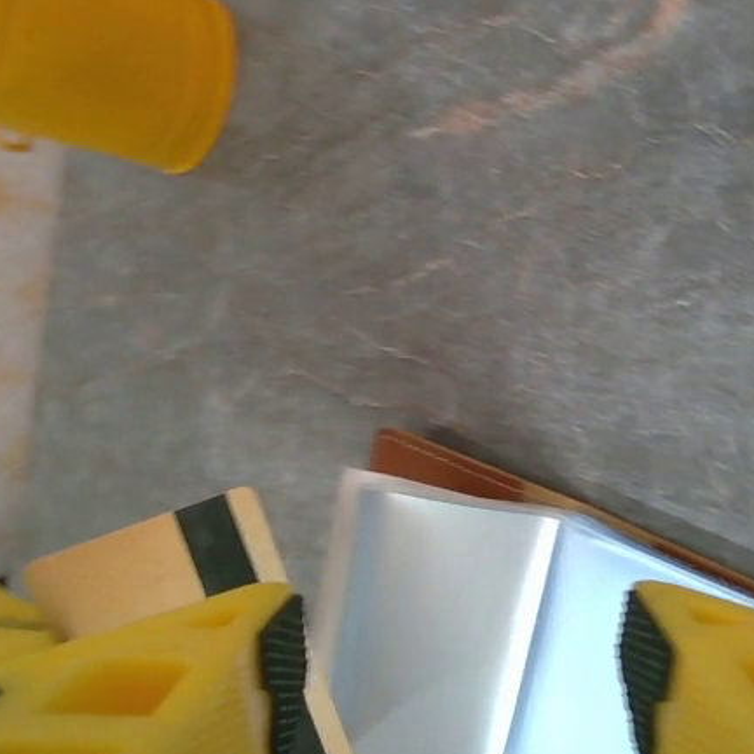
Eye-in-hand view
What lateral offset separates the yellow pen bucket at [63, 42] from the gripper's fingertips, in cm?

16.3 centimetres left.

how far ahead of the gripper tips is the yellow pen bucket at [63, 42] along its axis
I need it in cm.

~23.6 centimetres.

